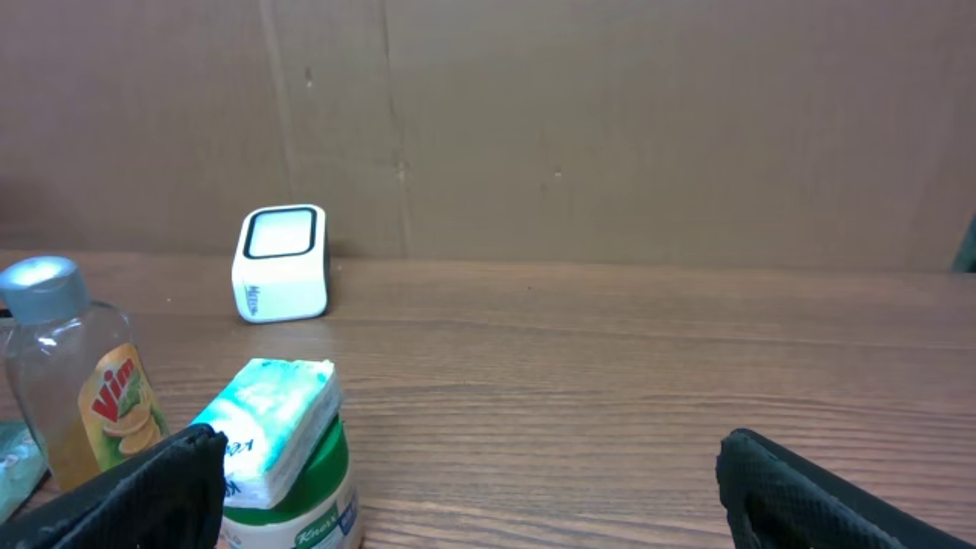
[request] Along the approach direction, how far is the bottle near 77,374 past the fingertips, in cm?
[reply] 13.3
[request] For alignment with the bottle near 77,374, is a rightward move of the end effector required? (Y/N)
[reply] N.
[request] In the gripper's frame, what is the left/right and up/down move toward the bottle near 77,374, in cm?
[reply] left by 20.9 / down by 8.1
